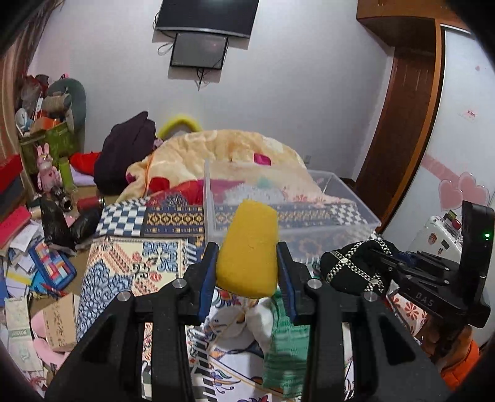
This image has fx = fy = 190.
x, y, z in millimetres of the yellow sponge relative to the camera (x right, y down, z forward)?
(1, 28, 108)
